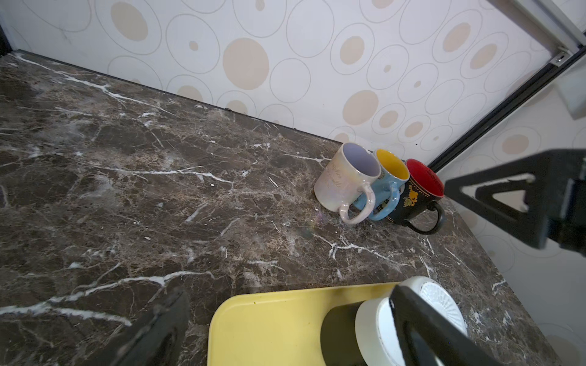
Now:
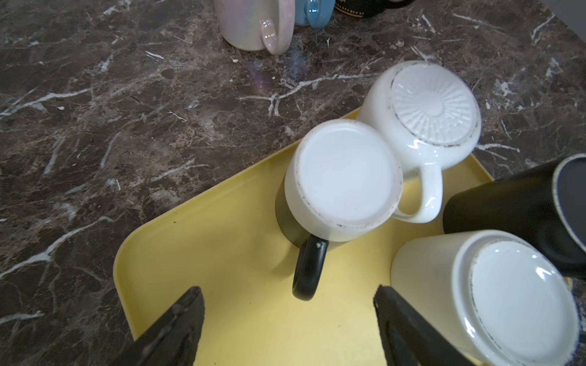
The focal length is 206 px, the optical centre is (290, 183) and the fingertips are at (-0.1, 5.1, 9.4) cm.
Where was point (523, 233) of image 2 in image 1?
out of view
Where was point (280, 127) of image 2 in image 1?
[334, 268]
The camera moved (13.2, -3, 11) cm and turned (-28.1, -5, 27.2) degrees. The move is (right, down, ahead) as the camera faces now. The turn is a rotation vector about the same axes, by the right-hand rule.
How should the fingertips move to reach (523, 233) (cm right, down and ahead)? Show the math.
Match in image 1: out of view, so can't triangulate
Estimated depth ≈ 15.4 cm
Right of the camera ≈ 17.5 cm
Down from the camera ≈ 3.6 cm
Offset = (right, down, depth) − fingertips = (17.5, 3.6, 15.4) − (-0.1, 5.1, 9.4) = (17.6, -1.5, 6.0) cm
Would closing now pinch that exact spot? no
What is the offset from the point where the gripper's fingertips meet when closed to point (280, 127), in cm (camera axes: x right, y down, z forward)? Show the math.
Match in image 1: (334, 268)
Lens distortion: small
Without the rotation = (334, 268) rotated by (28.1, 5, -27.2) degrees = (360, 134)
Shift in x = 360 − 280 = 80 px
Pixels from centre = 360 − 290 = 70 px
Depth = (focal length × move right − pixels from centre × move ahead) / shift = (206 × 13.2 − 70 × 11) / 80 = (2719.2 − 770) / 80 = 1949.2 / 80 = 24.4 cm
Right of the camera ≈ -1.3 cm
Down from the camera ≈ -6.2 cm
Offset = (right, down, depth) − fingertips = (-1.3, -6.2, 24.4) − (-0.1, 5.1, 9.4) = (-1.2, -11.3, 15.0) cm
Would closing now pinch that exact spot? no
